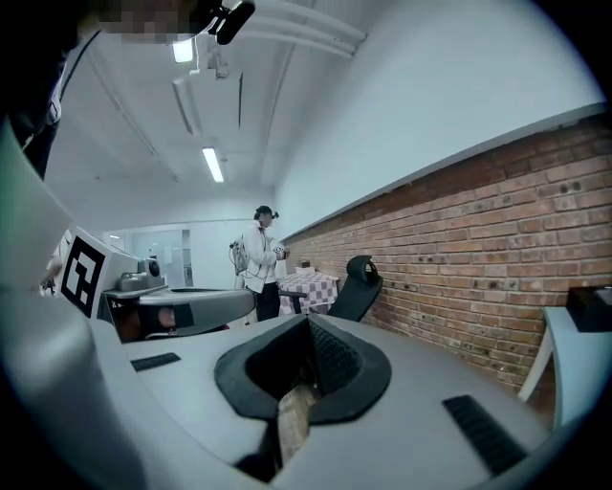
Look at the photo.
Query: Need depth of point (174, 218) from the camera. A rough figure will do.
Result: Point (174, 218) has a depth from the camera of 314 centimetres.
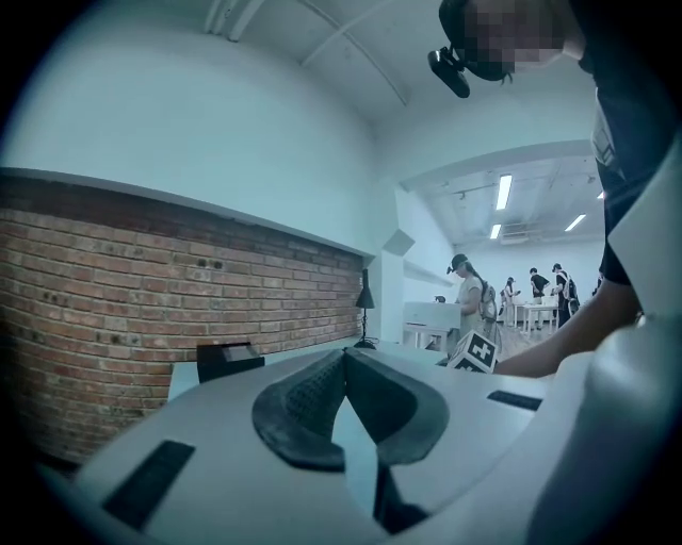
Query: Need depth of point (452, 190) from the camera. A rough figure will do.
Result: Point (452, 190) has a depth from the camera of 257 centimetres.
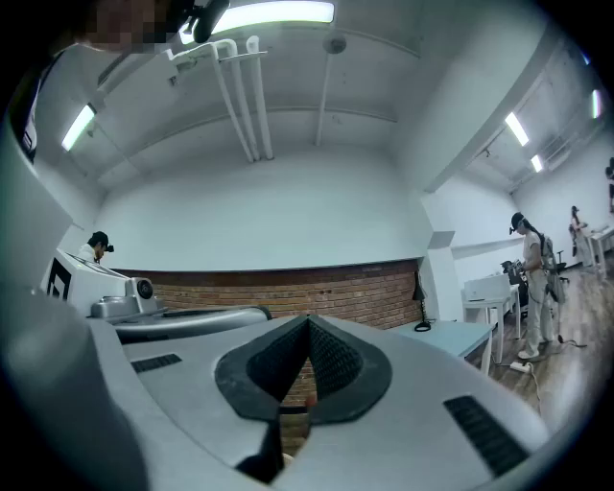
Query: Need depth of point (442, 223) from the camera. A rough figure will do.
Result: Point (442, 223) has a depth from the camera of 124 centimetres.
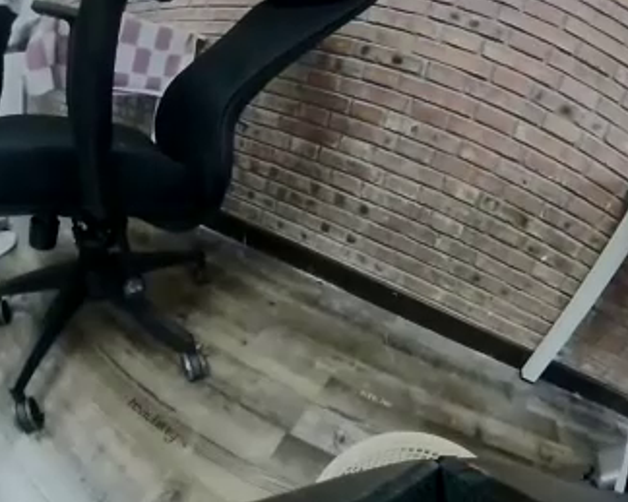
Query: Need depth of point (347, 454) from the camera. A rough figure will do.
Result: Point (347, 454) has a depth from the camera of 30 centimetres.
